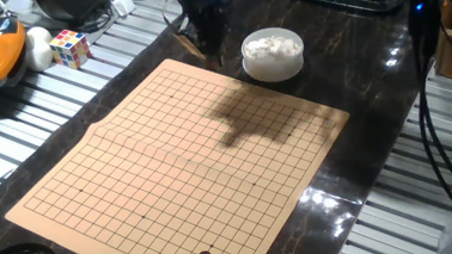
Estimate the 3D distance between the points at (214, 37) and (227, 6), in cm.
5.7
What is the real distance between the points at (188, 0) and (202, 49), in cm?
8.5
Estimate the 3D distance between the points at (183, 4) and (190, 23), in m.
0.031
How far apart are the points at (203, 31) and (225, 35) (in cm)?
5.9
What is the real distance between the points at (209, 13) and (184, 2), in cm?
5.5
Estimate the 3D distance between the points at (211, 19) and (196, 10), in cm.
4.0
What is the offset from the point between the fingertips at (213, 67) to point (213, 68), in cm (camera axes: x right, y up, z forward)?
0.2, -0.5, -1.7
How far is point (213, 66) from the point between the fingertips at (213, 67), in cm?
2.0
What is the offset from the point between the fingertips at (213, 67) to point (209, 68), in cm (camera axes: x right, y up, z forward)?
-0.4, -0.6, -2.0
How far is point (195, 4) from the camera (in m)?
0.846
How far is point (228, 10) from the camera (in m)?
0.930
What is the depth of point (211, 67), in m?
0.939
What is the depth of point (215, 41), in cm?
92.7
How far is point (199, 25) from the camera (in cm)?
87.9
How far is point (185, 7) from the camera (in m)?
0.854
